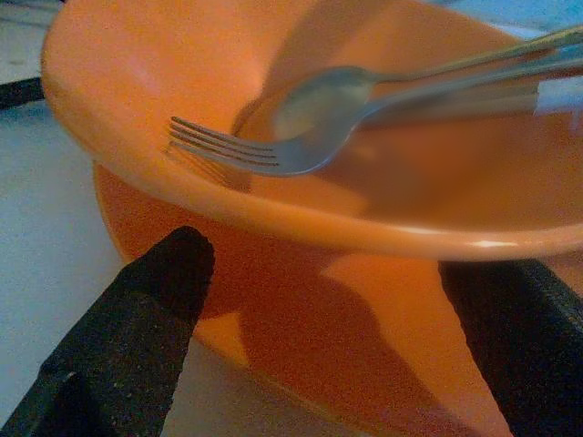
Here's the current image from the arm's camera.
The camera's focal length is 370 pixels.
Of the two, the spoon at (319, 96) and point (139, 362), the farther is the spoon at (319, 96).
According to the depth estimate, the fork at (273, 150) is 12.7 cm from the camera.
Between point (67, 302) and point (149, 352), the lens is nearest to point (149, 352).
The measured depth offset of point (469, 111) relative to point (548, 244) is 4.8 cm.
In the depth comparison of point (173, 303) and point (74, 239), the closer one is point (173, 303).
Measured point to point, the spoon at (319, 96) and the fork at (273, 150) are 3.4 cm apart.
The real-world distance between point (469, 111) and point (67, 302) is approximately 13.6 cm.
